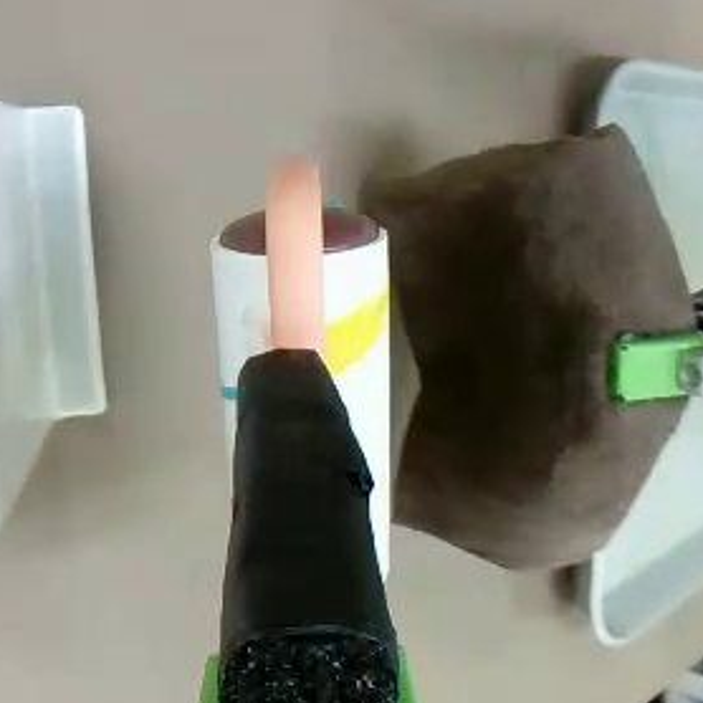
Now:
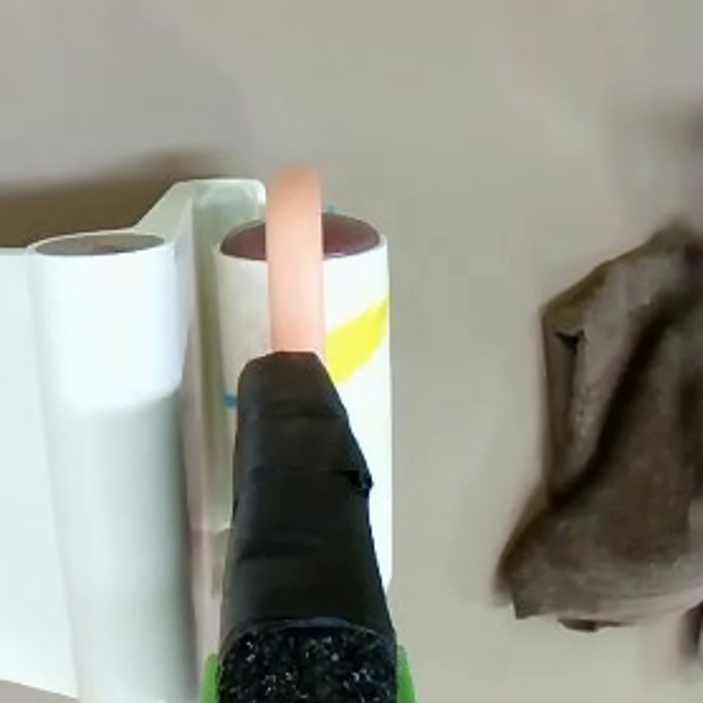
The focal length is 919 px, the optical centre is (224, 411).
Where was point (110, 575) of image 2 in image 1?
out of view
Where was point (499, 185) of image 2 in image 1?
[315, 127]
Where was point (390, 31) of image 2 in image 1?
out of view
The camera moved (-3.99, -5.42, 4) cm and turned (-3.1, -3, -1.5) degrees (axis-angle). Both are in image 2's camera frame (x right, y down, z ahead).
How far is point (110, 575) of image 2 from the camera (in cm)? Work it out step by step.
Match in image 1: out of view, so can't triangulate
Depth by eye ~ 16.5 cm
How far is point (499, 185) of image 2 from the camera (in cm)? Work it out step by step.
Match in image 1: (315, 127)
Lens distortion: too large to triangulate
Depth by eye ~ 32.0 cm
